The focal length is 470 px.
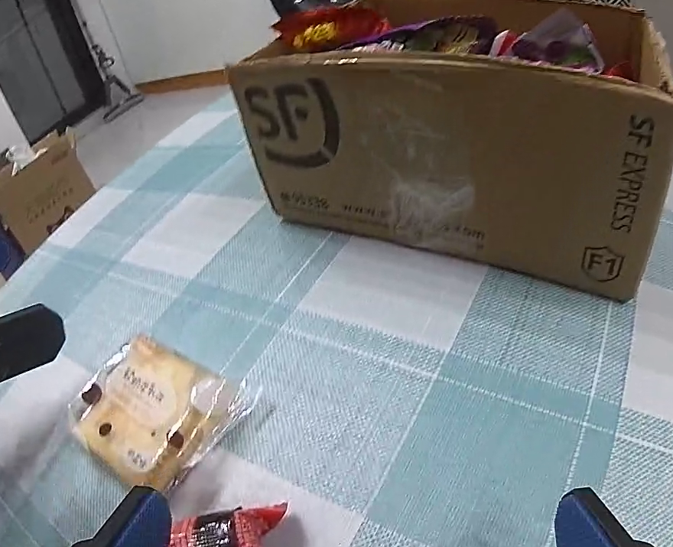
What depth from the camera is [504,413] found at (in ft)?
0.634

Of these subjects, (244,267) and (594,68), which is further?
(244,267)

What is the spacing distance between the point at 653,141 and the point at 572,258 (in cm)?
8.3

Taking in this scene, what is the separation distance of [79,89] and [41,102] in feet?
0.961

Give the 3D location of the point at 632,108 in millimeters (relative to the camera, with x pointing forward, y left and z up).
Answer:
(156, -118, 74)

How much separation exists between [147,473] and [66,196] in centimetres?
176.5

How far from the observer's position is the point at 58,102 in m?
2.609

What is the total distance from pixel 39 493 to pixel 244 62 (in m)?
0.274

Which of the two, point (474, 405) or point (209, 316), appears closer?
point (474, 405)

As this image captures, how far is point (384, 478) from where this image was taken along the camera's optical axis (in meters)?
0.183

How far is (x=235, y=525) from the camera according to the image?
151 millimetres

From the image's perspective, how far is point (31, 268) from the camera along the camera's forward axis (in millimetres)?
397

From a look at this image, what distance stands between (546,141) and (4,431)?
0.362 m

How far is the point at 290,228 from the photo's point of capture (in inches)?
12.99

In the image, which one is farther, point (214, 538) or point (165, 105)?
point (165, 105)

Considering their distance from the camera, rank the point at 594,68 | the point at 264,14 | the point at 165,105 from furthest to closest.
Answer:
the point at 165,105 → the point at 264,14 → the point at 594,68

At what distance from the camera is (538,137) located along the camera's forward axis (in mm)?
192

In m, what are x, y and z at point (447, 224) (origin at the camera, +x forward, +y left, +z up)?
(0.258, -0.062, 0.028)

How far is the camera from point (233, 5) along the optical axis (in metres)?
2.172

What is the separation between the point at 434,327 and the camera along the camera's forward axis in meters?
0.239

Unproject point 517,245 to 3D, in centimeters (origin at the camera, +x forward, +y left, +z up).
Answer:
(24.1, -9.7, 1.7)

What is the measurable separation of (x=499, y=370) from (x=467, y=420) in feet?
0.104

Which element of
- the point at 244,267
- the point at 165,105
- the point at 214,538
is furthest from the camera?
the point at 165,105
